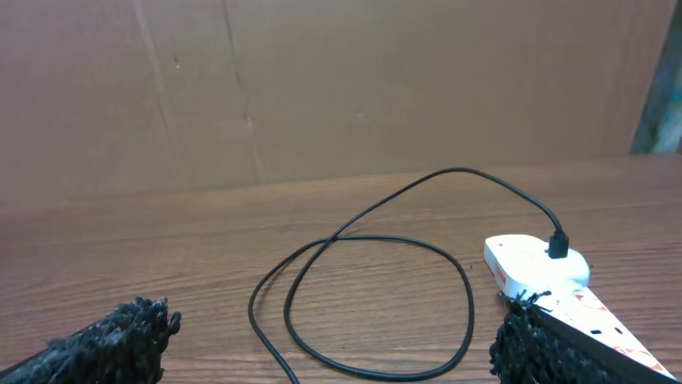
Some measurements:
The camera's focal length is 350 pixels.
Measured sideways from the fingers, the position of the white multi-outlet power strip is 16 cm to the right.
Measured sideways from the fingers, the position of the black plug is 19 cm to the right.
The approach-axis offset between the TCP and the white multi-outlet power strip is 16 cm.
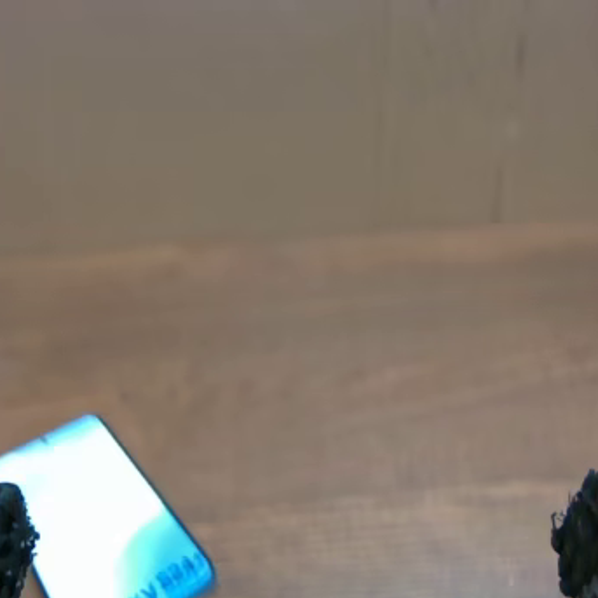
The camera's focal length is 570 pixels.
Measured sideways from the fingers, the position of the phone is 9 cm to the left.
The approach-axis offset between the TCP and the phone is 13 cm.
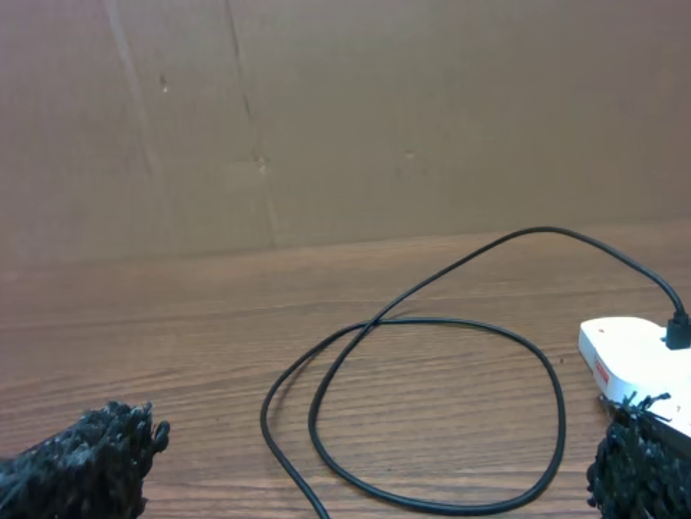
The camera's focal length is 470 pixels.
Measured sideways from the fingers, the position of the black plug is 19 cm to the right.
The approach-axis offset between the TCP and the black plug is 17 cm.
